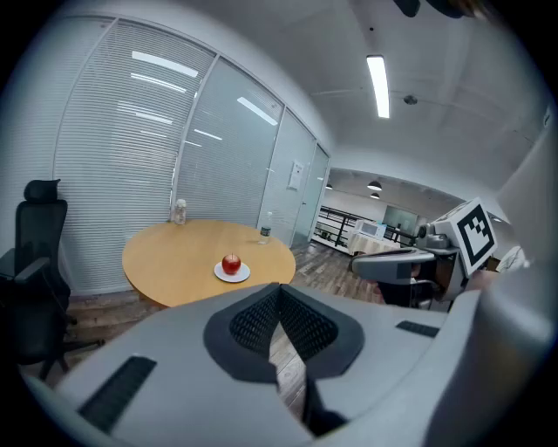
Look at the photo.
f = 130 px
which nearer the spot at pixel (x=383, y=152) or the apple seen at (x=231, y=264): the apple seen at (x=231, y=264)
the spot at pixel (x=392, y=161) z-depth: 236 centimetres
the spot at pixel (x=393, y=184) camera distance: 368 centimetres
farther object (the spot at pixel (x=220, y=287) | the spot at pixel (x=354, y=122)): the spot at pixel (x=354, y=122)
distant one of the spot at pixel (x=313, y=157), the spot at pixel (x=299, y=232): the spot at pixel (x=299, y=232)
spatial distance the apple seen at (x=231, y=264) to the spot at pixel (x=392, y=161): 376 centimetres
